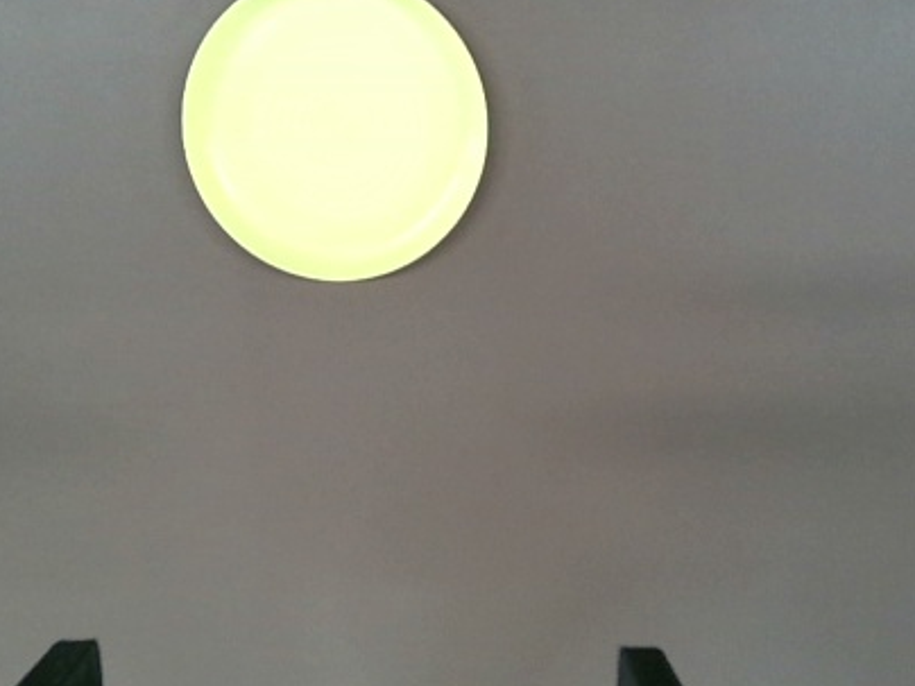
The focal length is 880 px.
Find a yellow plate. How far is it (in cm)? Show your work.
Location: (334, 118)
Edge pixels: (182, 124), (485, 124)
Span in the image = 485 - 182 = 303 px
True span ≈ 18.4 cm
Depth = focal length * true span / span in the image = 880 * 18.4 / 303 = 53.4 cm
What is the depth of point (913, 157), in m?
0.549
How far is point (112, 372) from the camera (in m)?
0.591
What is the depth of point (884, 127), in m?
0.543
